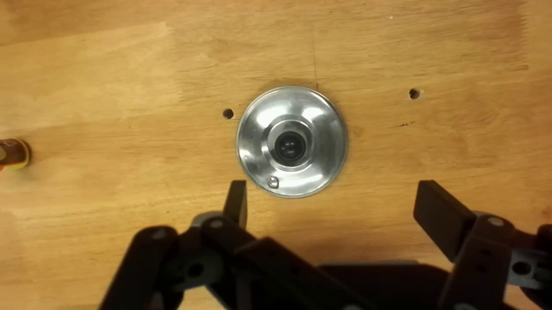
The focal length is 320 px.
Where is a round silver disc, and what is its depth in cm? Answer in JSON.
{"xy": [292, 130], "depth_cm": 25.6}
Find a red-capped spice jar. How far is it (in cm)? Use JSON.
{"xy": [14, 149], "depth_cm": 28.4}
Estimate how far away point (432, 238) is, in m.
0.15
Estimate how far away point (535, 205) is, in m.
0.27
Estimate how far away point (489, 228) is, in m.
0.11
